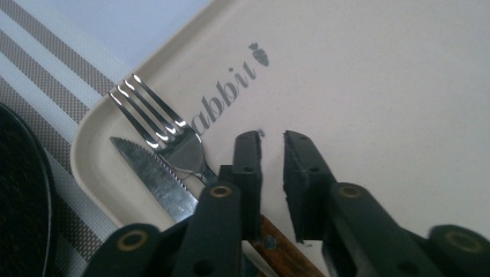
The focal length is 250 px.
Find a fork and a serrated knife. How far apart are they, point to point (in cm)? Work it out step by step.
Fork: at (180, 151), depth ≈ 14.1 cm
Serrated knife: at (177, 200), depth ≈ 13.1 cm
Gap in the image plane ≈ 2.5 cm
Depth gap = 14.1 - 13.1 = 1.0 cm
Distance = √(gap in the image plane² + depth gap²) = √(2.5² + 1.0²) = 2.7 cm
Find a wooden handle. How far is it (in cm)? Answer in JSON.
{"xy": [284, 257], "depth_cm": 10.8}
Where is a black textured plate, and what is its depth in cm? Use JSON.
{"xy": [28, 233], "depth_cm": 11.5}
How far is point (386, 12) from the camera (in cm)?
17.1
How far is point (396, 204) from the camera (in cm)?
12.6
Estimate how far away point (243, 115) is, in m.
0.148
